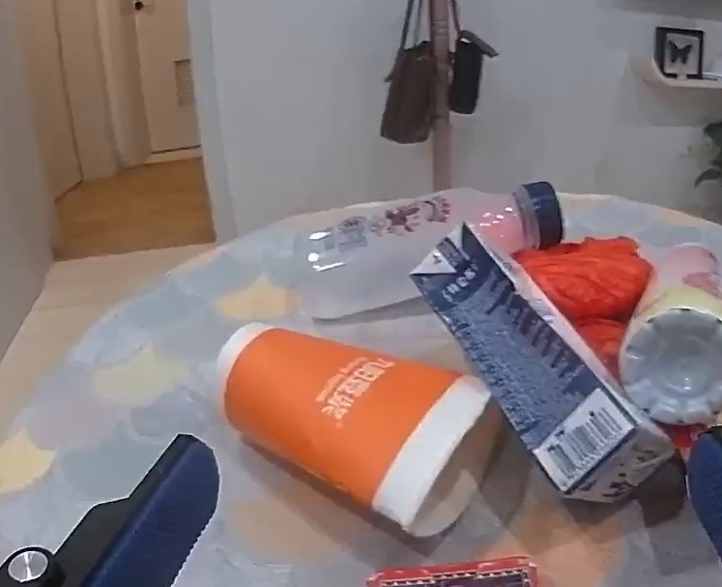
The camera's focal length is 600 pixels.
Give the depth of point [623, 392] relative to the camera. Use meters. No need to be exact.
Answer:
0.2 m
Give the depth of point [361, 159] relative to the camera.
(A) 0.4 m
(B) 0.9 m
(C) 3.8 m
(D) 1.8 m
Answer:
(D) 1.8 m
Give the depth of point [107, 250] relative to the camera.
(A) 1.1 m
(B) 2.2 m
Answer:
(B) 2.2 m
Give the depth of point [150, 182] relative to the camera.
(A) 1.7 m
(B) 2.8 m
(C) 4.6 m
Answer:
(B) 2.8 m
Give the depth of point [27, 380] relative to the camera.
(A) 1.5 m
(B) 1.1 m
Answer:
(A) 1.5 m
